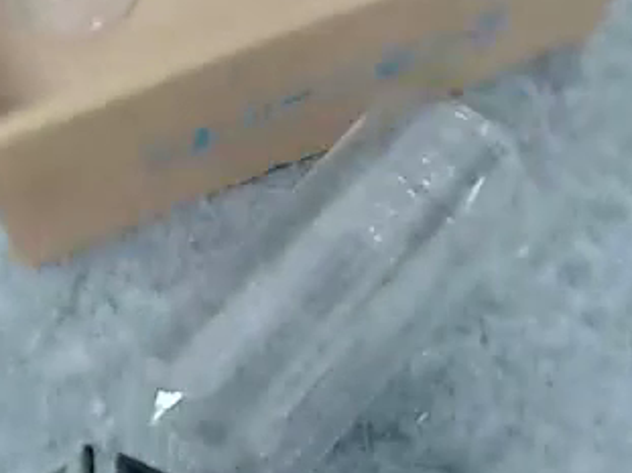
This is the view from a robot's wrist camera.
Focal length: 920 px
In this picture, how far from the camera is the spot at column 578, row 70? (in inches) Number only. 8.7
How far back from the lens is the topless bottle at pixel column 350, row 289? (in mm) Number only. 196
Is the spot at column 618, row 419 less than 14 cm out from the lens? No
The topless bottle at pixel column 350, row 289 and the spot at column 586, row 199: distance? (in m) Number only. 0.055
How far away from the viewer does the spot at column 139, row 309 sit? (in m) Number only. 0.212
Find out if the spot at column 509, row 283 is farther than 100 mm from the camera Yes
